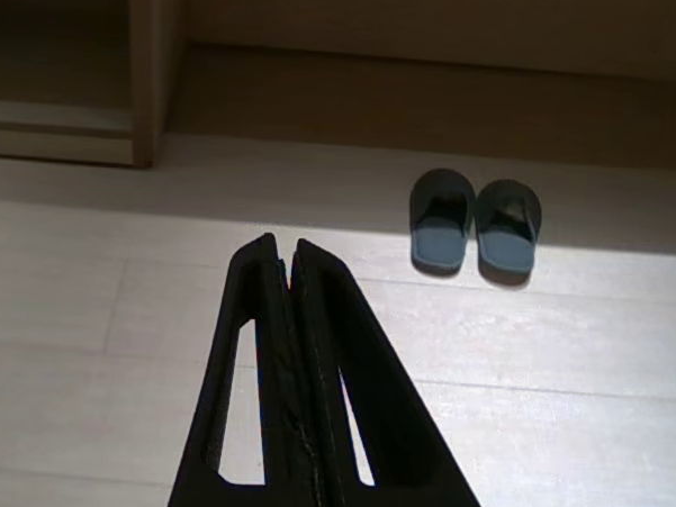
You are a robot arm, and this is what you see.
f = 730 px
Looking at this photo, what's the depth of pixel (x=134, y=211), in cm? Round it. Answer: 119 centimeters.
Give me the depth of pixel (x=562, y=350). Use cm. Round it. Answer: 110 centimeters.
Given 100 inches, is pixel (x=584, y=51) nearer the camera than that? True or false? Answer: True.
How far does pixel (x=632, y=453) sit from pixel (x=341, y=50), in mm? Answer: 1117 millimeters.
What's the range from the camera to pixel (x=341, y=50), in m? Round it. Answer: 1.73 meters.
